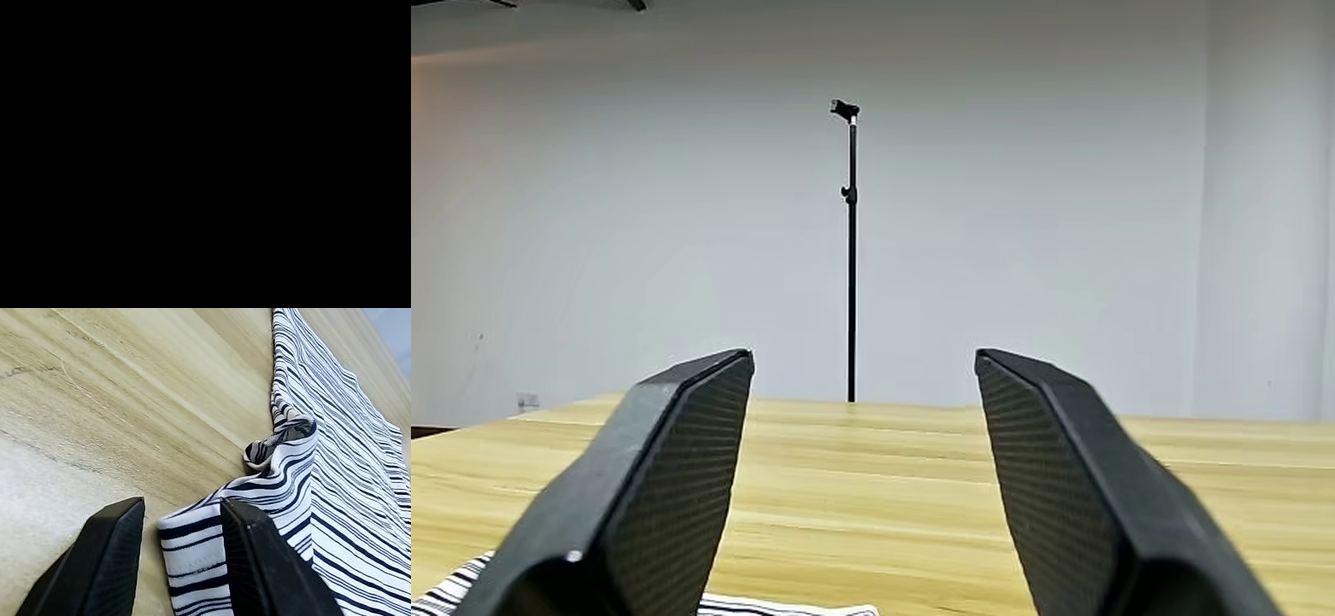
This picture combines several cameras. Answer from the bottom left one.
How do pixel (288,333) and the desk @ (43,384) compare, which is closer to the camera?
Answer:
The desk @ (43,384).
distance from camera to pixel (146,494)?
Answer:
11.2 cm.
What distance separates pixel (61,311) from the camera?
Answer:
12.3 cm.
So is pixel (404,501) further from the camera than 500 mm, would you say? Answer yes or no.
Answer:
No.
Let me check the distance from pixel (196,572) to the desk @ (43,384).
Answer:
9.8 cm.
